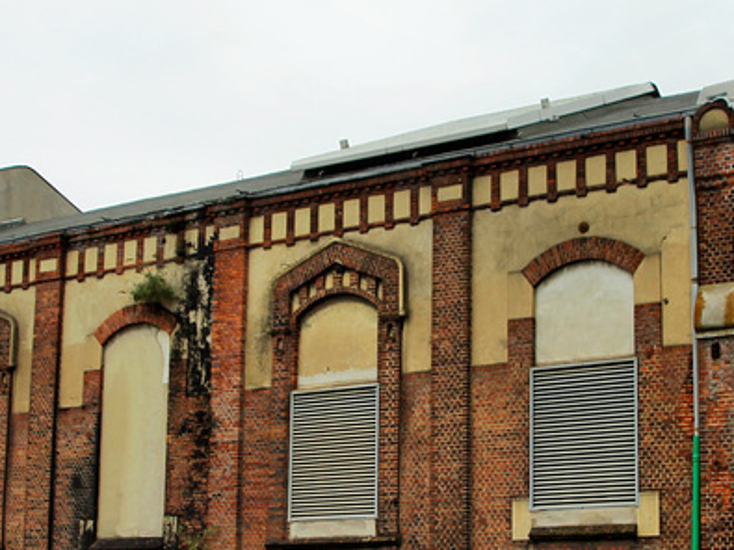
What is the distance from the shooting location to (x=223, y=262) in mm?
24805

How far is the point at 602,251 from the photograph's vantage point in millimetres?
20621

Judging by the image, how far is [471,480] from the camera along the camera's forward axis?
69.2 feet

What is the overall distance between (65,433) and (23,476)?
1.28 m

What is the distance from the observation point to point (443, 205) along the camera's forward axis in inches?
879

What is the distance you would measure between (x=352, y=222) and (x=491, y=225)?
105 inches

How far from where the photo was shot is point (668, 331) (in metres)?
19.9

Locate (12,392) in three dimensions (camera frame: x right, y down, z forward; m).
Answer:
(-6.64, 2.23, 27.40)

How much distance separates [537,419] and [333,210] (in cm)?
529

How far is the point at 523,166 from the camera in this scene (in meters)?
21.6

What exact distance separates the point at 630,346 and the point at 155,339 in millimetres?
9208

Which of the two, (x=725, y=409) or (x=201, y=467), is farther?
(x=201, y=467)

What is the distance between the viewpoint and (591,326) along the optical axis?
2065 cm

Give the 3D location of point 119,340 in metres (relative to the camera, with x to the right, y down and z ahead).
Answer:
(-4.42, 1.20, 26.15)

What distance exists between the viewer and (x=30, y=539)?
26258 mm

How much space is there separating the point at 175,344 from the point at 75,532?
12.7ft

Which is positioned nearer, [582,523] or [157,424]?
[582,523]

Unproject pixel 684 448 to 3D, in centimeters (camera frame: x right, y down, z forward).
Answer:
(434, 237, 1939)

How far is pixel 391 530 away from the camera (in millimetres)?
21705

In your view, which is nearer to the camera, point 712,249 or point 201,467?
point 712,249

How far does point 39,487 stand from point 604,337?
37.6 feet
